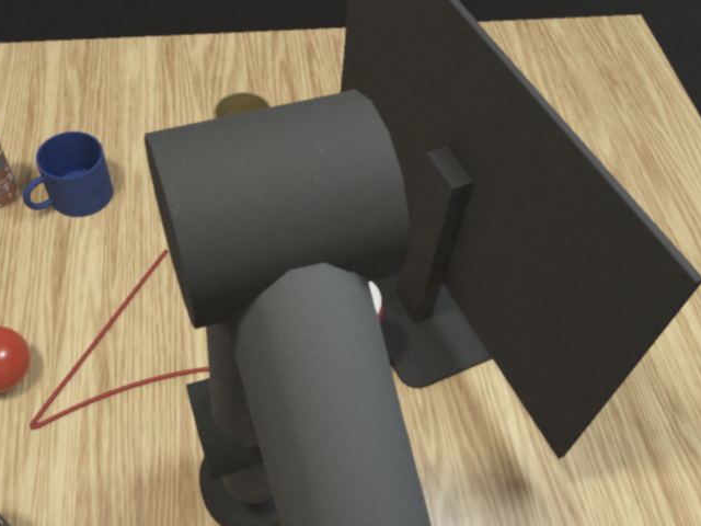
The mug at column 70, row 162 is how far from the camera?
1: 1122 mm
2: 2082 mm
1
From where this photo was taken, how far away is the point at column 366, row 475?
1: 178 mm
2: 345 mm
2
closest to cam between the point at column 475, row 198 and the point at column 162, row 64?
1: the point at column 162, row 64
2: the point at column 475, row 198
2
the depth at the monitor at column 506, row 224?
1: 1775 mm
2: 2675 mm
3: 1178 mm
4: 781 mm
4
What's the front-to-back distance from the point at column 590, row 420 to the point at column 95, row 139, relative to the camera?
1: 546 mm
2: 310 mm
2
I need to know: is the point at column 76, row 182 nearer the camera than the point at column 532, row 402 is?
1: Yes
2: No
2
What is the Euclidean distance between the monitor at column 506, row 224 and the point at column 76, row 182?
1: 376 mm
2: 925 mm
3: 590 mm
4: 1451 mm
3
